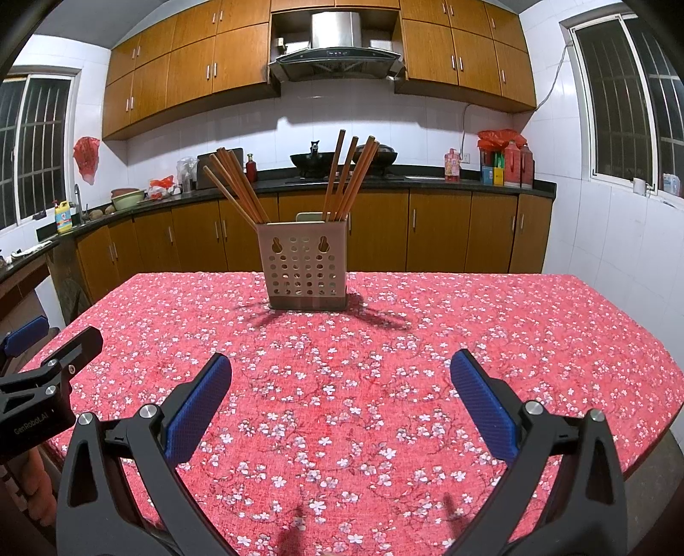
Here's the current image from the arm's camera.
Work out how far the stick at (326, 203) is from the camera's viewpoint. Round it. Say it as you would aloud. Thirty-four centimetres
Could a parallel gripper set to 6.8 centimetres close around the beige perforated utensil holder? No
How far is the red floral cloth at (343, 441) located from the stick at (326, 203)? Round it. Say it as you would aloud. Twenty-eight centimetres
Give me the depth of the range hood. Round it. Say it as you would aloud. One hundred twenty-one centimetres
